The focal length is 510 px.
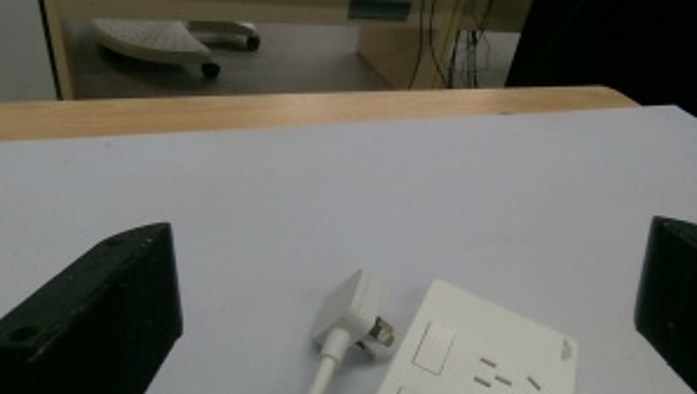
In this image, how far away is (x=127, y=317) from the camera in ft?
0.256

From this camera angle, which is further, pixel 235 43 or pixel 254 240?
pixel 235 43

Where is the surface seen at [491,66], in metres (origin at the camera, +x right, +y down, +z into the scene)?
(0.576, -0.523, 2.054)

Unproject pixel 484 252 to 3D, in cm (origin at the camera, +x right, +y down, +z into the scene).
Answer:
(9.5, 3.9, 35.3)

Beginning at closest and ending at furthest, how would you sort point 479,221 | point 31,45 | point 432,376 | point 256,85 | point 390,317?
point 432,376 < point 390,317 < point 479,221 < point 31,45 < point 256,85

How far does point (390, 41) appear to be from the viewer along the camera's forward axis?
1.990 meters

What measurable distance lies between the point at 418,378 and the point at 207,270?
0.136 m

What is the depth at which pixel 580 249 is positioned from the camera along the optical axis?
374 mm

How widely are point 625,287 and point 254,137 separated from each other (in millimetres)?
300

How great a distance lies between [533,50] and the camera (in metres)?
1.442

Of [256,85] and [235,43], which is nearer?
[256,85]

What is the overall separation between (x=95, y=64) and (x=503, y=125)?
1.656 metres

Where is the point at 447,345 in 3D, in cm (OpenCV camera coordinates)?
(4.9, 7.3, 24.8)

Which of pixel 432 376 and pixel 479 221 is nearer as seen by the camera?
pixel 432 376

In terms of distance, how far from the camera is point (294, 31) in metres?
2.356

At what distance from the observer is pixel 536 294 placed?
1.073 feet

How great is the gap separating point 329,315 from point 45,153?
23.9 cm

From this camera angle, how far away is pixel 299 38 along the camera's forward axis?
2.311 m

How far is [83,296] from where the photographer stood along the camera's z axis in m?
0.070

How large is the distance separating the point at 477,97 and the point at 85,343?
0.584 metres

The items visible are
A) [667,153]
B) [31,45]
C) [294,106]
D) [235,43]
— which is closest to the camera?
[294,106]

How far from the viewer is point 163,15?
4.564ft

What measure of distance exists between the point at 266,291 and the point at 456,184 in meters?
0.197
